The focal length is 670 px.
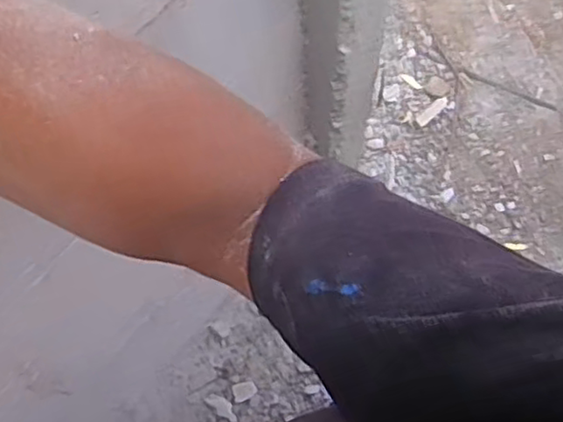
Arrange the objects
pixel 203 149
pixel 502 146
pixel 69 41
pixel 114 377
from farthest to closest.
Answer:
pixel 502 146
pixel 114 377
pixel 203 149
pixel 69 41

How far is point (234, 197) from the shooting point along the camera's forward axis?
287mm

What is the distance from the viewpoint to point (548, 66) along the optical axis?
1625 millimetres

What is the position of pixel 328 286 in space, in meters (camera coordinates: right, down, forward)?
(0.018, 0.029, 0.264)

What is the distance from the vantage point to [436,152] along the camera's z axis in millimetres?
1568

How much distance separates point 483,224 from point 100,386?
2.952 ft

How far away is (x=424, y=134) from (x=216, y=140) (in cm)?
136.3

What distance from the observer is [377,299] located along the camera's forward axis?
250 mm

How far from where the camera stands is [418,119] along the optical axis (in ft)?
5.230

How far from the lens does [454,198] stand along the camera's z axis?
5.007ft

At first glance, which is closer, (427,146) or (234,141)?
(234,141)

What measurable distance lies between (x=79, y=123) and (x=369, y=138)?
139.2 centimetres

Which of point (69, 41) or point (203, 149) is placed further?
point (203, 149)

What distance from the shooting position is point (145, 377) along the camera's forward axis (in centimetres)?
142.9

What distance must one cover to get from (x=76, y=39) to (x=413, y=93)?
57.19 inches

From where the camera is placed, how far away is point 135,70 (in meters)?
0.252

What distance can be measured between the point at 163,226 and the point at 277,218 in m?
0.049

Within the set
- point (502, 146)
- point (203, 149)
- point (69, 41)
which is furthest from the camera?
point (502, 146)

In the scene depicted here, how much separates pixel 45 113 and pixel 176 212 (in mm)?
75

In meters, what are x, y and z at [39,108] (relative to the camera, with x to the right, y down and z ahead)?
(-0.080, -0.034, 0.225)

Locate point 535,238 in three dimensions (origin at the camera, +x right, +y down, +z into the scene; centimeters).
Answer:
(56.5, 6.0, 148.3)

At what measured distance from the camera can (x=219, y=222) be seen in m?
0.298

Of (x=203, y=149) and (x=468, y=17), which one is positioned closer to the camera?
(x=203, y=149)
